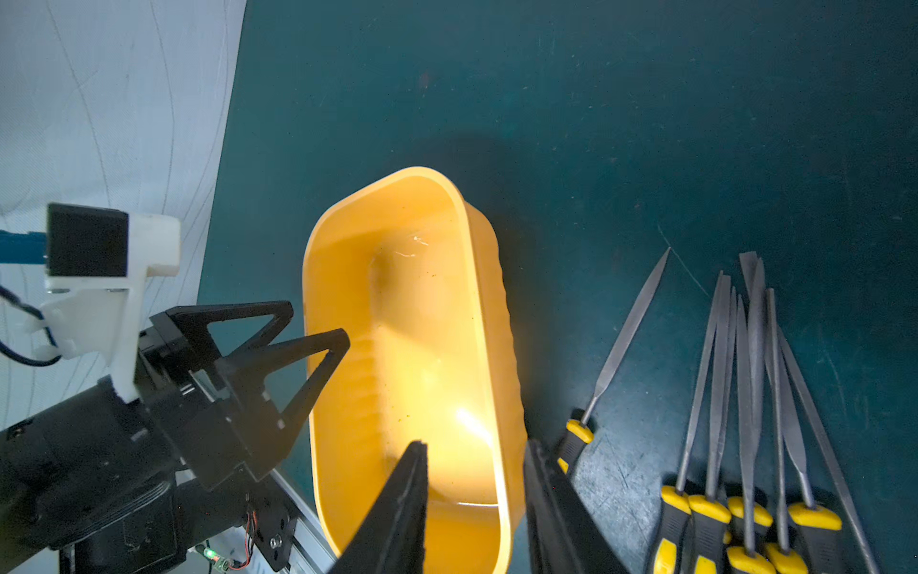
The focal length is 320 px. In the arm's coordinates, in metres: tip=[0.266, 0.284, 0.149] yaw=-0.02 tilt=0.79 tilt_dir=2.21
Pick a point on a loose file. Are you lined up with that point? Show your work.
Loose file: at (625, 337)
Where the gripper would land, going straight down: (570, 393)
Gap right in the picture ≈ 0.034 m
Gap up in the picture ≈ 0.035 m
Picture right, in the arm's axes = (cos(yaw), sin(yaw)) = (cos(-0.02), sin(-0.02)) = (1.000, -0.020)
Picture up, in the arm's axes = (-sin(yaw), cos(yaw)) = (0.020, 1.000)
Move = gap right × picture right + gap up × picture up = 0.034 × (1.000, -0.020) + 0.035 × (0.020, 1.000) = (0.035, 0.034) m
Goal = tip + move = (0.266, 0.284) + (0.035, 0.034) = (0.301, 0.318) m
Length of the move = √(0.035² + 0.034²) = 0.049 m
Lined up (within 0.02 m)? 0.049 ≥ 0.02, so no
